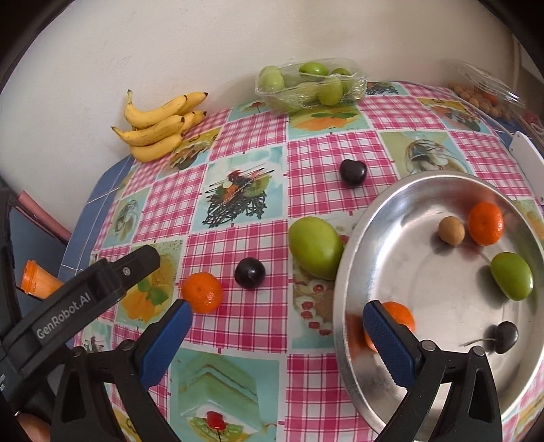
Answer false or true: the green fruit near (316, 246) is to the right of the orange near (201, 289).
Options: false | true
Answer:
true
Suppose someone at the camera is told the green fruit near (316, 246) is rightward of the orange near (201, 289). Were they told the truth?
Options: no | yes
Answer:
yes
